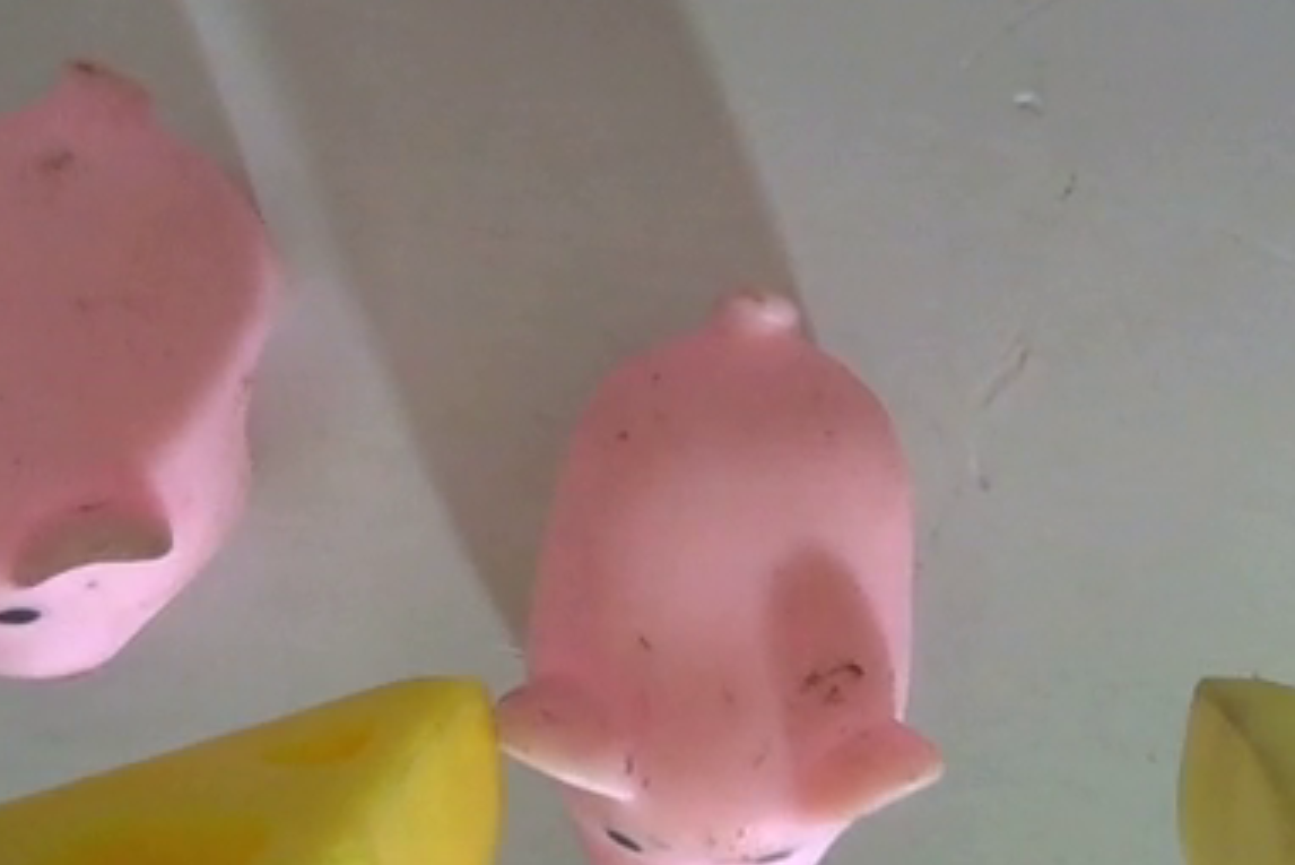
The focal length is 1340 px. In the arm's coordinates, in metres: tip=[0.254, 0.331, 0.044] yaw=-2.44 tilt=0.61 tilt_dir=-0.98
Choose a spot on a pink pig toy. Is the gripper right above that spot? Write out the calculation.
Pink pig toy: pixel (15, 459)
Where the gripper would land: (843, 741)
Error right in the picture ≈ -0.061 m
Error up in the picture ≈ 0.020 m
Picture right, in the arm's axes = (cos(yaw), sin(yaw)) = (cos(-2.44), sin(-2.44)) = (-0.764, -0.645)
Picture up, in the arm's axes = (-sin(yaw), cos(yaw)) = (0.645, -0.764)
Move = error right × picture right + error up × picture up = -0.061 × (-0.764, -0.645) + 0.020 × (0.645, -0.764) = (0.060, 0.024) m
New position = tip + move = (0.254, 0.331) + (0.060, 0.024) = (0.314, 0.355) m
Length of the move = √(0.060² + 0.024²) = 0.065 m
Lined up (within 0.02 m)? 0.065 ≥ 0.02, so no
